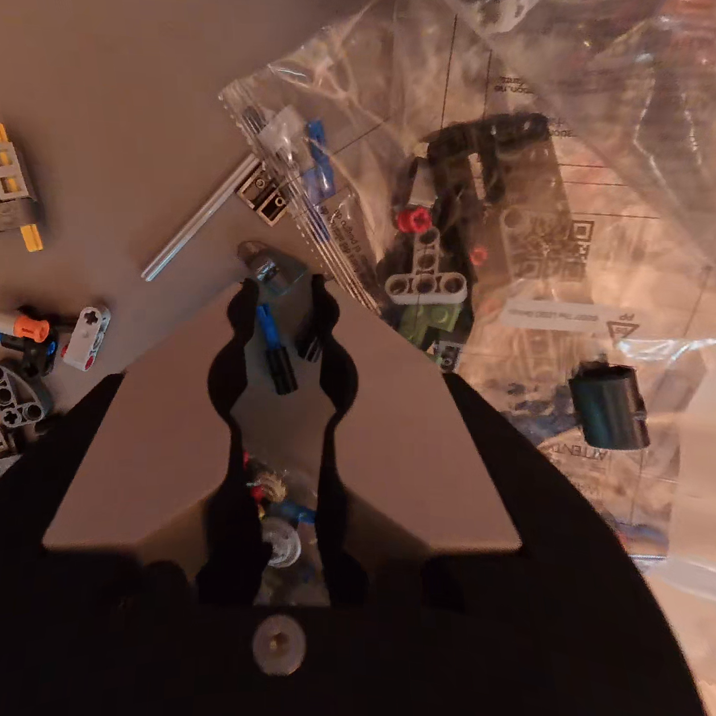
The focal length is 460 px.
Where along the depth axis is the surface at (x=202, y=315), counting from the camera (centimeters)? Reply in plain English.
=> From the viewpoint of this photo, the surface at (x=202, y=315) is 10.7 cm away.
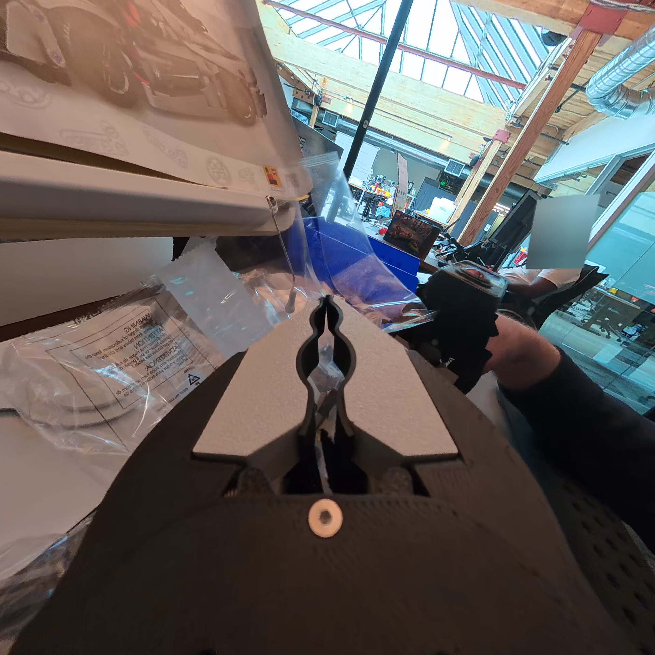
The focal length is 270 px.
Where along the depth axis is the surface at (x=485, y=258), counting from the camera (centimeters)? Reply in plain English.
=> From the viewpoint of this photo, the surface at (x=485, y=258) is 187.3 cm away.
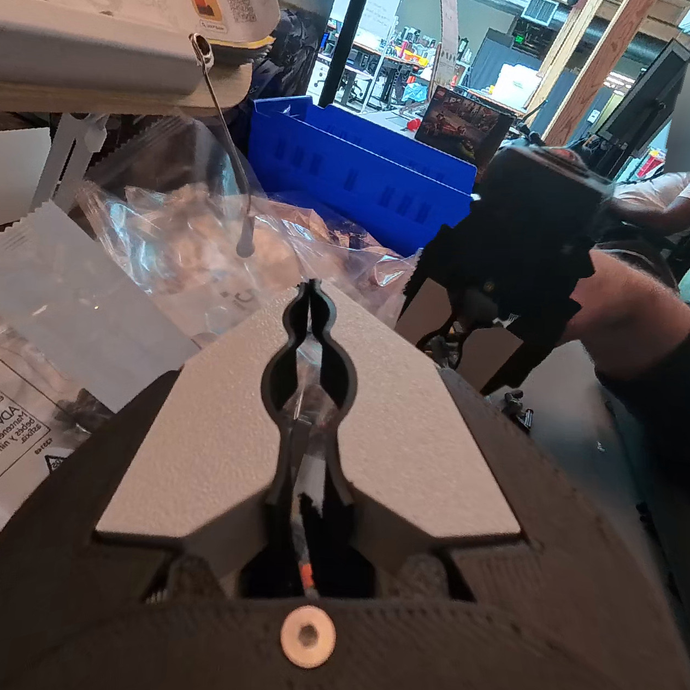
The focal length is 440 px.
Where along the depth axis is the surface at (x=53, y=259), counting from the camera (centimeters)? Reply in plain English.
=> From the viewpoint of this photo, the surface at (x=53, y=259) is 13.5 cm away.
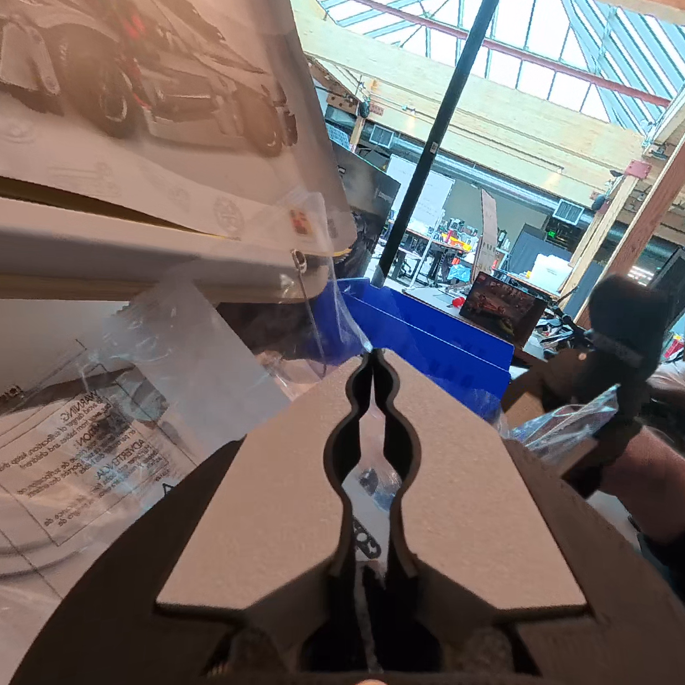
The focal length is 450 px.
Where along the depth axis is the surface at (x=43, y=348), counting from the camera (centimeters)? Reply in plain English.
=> From the viewpoint of this photo, the surface at (x=43, y=348) is 41.5 cm away.
